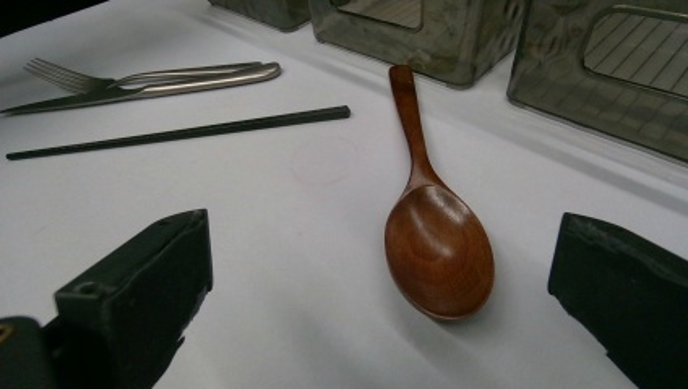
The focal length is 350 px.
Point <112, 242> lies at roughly 7.2in from the camera.
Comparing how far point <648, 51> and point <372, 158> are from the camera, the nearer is point <372, 158>.
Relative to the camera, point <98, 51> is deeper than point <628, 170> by 7.6in.
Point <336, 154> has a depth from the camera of 7.9in.
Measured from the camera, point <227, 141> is 8.8in away.
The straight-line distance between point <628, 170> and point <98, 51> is 17.7in.
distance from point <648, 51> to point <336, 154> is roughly 8.3in
